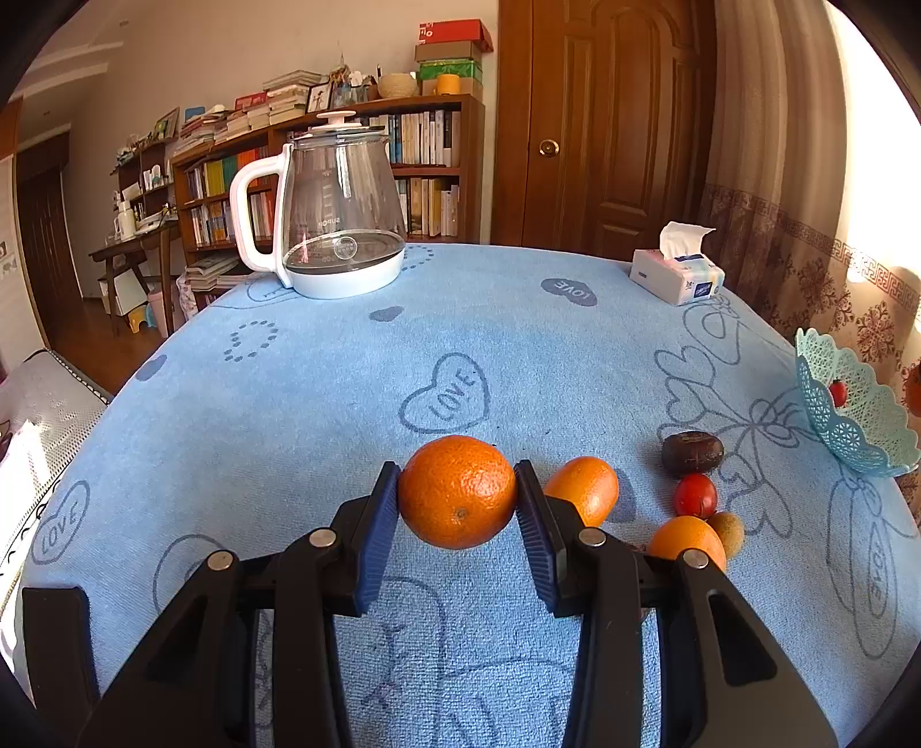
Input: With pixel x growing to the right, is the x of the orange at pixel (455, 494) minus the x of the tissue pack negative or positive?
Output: Negative.
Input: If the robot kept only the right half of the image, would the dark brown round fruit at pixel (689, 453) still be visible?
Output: Yes.
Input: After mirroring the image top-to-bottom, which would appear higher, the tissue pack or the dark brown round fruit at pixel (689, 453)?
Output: The dark brown round fruit.
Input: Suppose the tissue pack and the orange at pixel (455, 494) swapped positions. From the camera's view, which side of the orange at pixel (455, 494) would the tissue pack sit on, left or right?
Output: Left.
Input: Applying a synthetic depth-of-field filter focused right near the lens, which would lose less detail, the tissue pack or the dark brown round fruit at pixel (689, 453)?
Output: The dark brown round fruit.
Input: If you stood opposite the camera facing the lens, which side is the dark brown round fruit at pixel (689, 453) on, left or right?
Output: Left.
